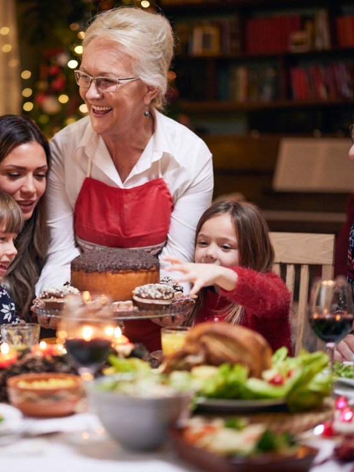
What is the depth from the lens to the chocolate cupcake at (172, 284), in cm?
235.5
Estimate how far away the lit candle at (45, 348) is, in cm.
169.3
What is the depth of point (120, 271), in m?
2.34
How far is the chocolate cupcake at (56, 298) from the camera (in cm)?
214.1
